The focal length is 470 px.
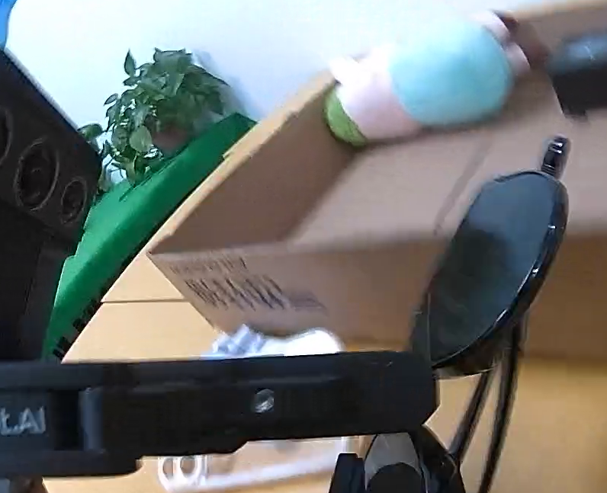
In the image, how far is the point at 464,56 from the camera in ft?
1.19

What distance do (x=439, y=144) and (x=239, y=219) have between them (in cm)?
18.8

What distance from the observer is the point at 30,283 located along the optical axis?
0.463 ft

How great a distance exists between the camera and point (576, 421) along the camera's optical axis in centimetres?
15.6

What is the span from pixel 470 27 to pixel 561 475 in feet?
1.23

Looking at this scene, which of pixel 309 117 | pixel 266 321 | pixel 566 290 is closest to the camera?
pixel 566 290

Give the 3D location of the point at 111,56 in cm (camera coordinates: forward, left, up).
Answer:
(149.4, 70.2, 69.8)

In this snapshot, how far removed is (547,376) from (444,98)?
278 mm

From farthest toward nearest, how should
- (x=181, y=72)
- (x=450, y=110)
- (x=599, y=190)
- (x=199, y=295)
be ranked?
(x=181, y=72)
(x=450, y=110)
(x=199, y=295)
(x=599, y=190)

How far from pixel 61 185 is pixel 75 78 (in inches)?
74.31

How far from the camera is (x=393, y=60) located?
404 mm

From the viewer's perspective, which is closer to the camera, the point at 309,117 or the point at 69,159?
the point at 69,159

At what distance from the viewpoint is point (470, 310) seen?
10.8cm

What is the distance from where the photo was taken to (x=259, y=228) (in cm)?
43.1

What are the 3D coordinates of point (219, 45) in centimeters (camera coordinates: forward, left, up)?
(124.2, 25.4, 57.6)

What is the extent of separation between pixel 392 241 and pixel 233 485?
0.17 m

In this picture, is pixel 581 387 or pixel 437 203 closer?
pixel 581 387

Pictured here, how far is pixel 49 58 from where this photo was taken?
5.490ft

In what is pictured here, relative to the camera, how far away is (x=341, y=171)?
47.5cm

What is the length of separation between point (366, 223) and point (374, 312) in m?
0.14

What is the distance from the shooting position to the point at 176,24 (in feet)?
4.11

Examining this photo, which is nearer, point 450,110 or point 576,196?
point 576,196

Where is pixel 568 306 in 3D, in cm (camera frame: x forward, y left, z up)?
(16.1, -10.2, -2.1)
